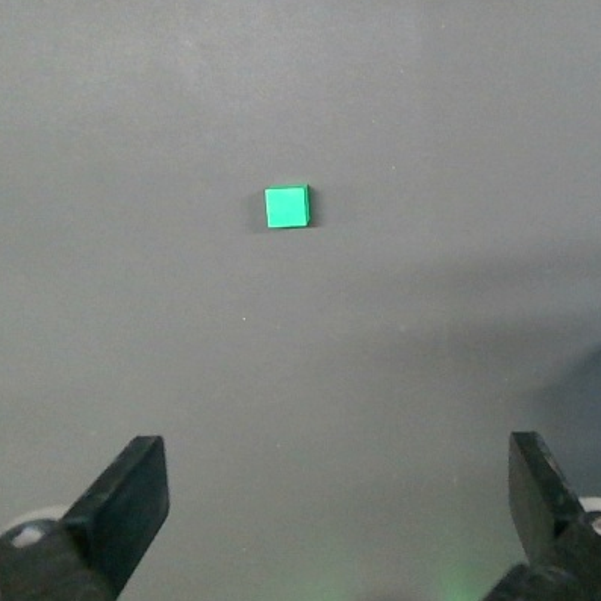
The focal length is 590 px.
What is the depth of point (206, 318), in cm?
59.3
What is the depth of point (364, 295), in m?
0.592
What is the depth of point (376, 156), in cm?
56.4
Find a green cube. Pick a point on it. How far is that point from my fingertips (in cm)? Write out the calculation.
Where the fingertips would meet: pixel (340, 473), depth ≈ 16.4 cm
Green cube: pixel (286, 200), depth ≈ 55.2 cm
Ahead = object depth - fingertip depth = 55.2 - 16.4 = 38.8 cm
Right of the fingertips ≈ -7.4 cm
Down from the fingertips ≈ -11.0 cm
Total distance = √(ahead² + right² + down²) = √(38.8² + (-7.4)² + (-11.0)²) = 41.0 cm
